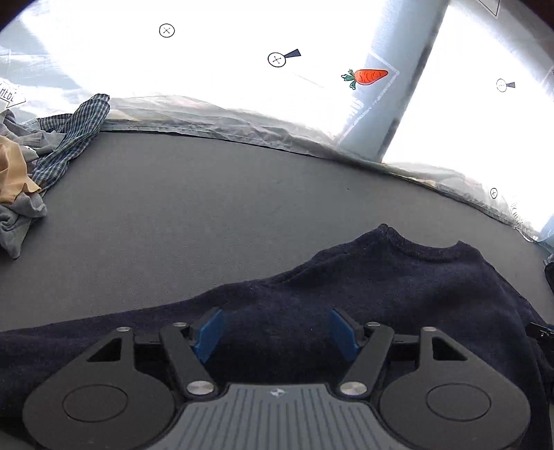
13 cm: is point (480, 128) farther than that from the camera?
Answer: yes
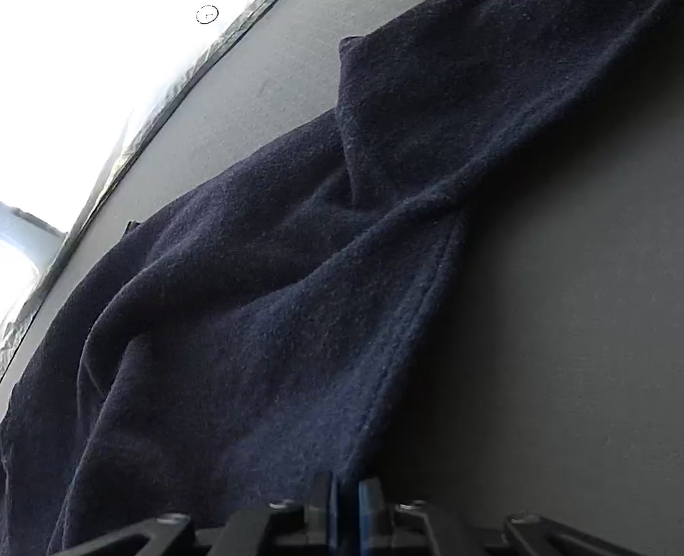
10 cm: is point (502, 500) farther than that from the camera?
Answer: yes
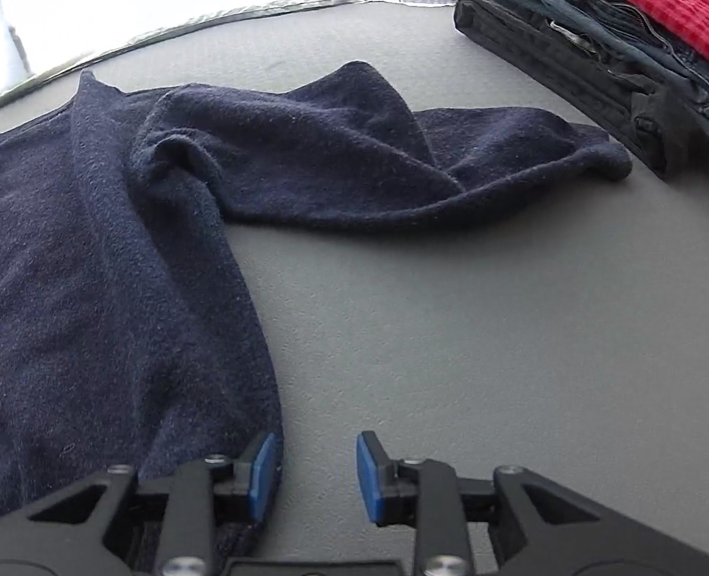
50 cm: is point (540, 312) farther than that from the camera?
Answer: no
